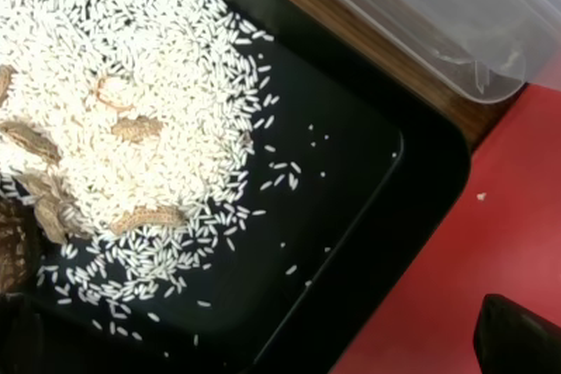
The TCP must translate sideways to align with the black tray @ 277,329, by 11 millimetres right.
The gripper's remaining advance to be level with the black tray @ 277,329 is 107 millimetres.
